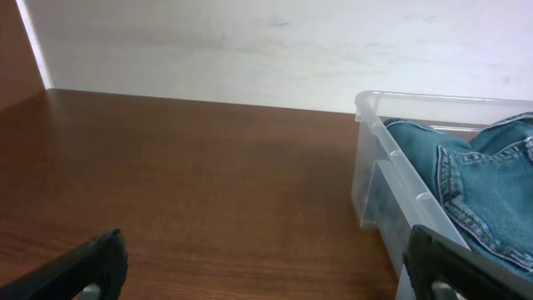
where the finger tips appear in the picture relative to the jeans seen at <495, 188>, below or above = below
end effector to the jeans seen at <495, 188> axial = 5.6in
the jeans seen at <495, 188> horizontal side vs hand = right
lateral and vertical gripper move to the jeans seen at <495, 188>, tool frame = right 8.1in, down 3.2in
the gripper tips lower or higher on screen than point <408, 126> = lower
